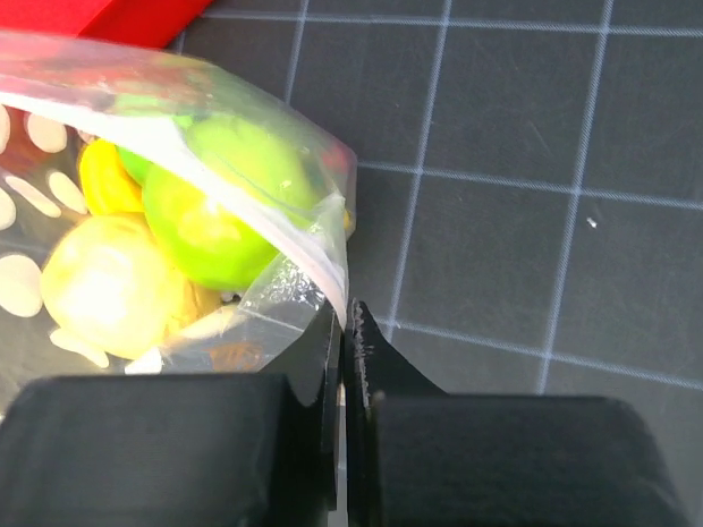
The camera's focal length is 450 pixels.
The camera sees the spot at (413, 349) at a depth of 30.8 centimeters.
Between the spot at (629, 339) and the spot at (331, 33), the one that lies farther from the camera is the spot at (331, 33).
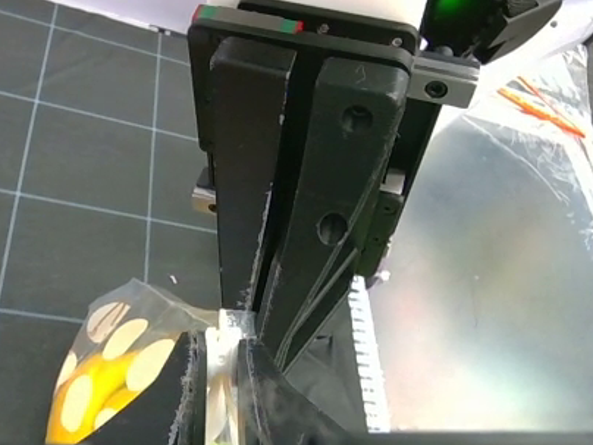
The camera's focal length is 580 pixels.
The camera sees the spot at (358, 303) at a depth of 54.1 centimeters.
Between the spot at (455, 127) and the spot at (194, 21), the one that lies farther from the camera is the spot at (455, 127).
